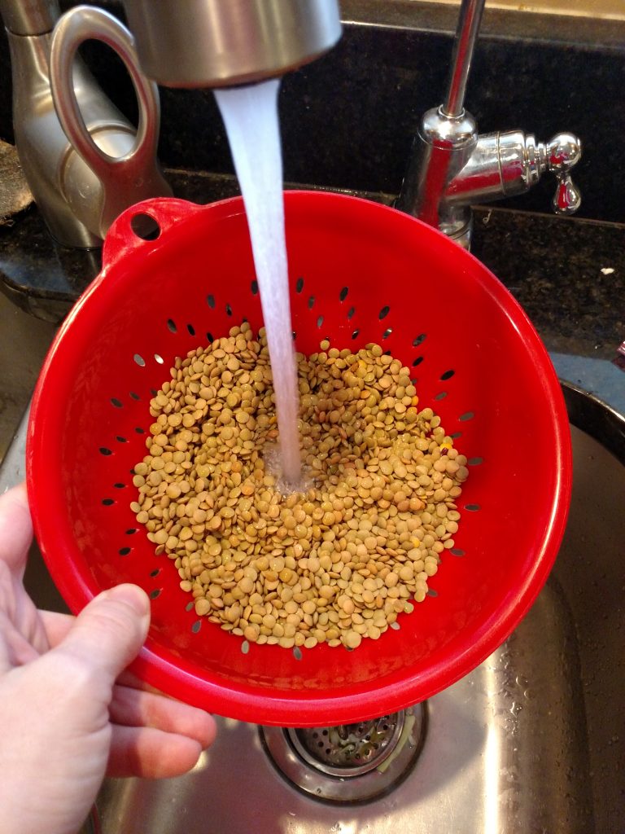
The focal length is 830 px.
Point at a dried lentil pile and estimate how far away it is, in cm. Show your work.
Location: (309, 530)
Endpoints: (154, 423), (437, 560)
Size in pixels = √((437 − 154)² + (560 − 423)²) = 314 px
Actual size ≈ 16.0 cm
Distance = focal length × actual size ÷ size in pixels = 830 × 16.0 ÷ 314 = 42.3 cm
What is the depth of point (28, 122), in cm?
41.9
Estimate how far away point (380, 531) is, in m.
0.42
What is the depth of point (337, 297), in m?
0.43
